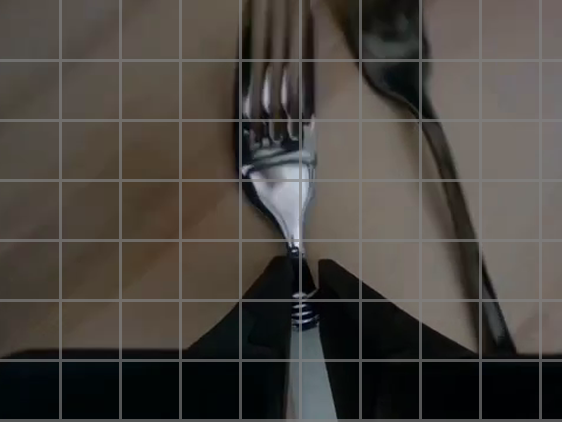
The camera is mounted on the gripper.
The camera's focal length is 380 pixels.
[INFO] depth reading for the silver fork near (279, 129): 8.9 cm
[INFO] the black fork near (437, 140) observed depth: 10.2 cm
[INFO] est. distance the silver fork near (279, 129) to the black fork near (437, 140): 4.4 cm
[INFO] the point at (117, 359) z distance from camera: 3.4 cm
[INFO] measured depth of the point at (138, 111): 8.3 cm
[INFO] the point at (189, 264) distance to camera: 9.1 cm
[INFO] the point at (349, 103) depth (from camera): 9.6 cm
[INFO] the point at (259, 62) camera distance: 8.6 cm
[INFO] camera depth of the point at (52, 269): 8.5 cm
